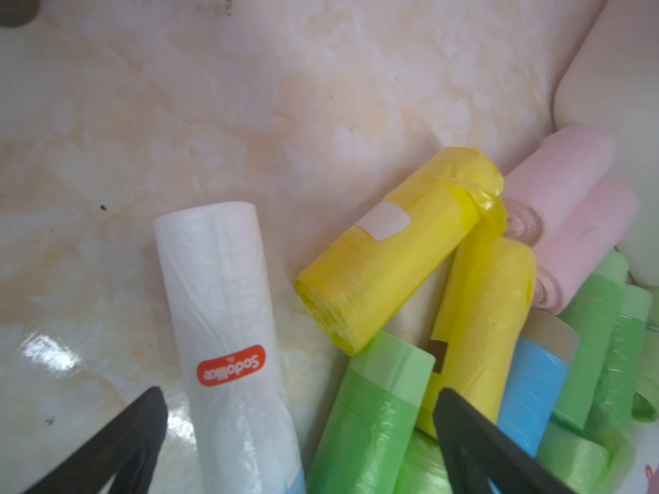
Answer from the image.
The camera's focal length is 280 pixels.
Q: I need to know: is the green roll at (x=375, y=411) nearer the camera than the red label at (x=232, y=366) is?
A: no
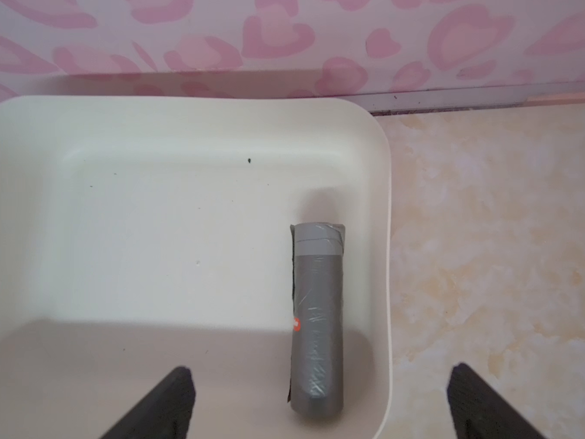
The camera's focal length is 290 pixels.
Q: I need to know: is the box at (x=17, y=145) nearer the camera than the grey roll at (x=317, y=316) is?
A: no
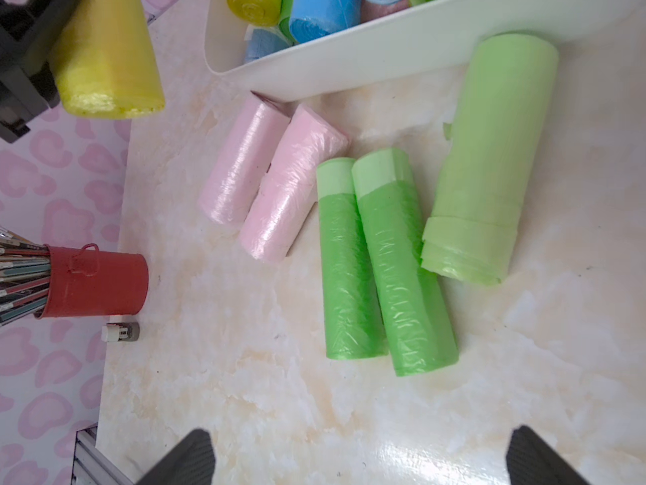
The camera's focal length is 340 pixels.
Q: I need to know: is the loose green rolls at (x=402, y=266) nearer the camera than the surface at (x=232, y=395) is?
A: yes
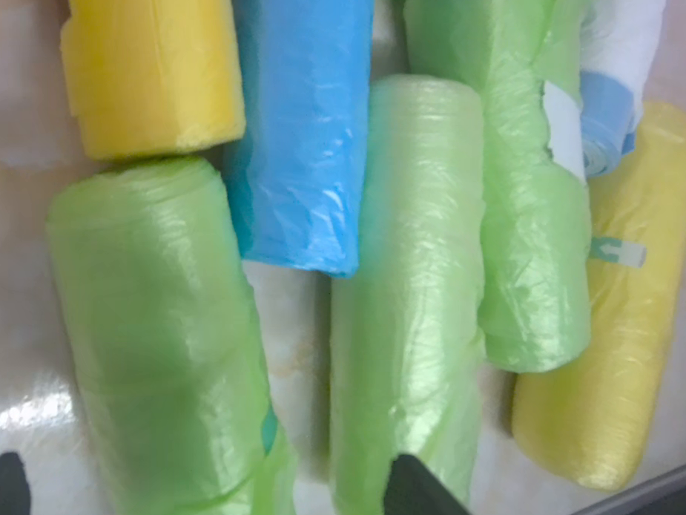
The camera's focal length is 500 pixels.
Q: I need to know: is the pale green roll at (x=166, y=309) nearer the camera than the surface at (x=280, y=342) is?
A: yes
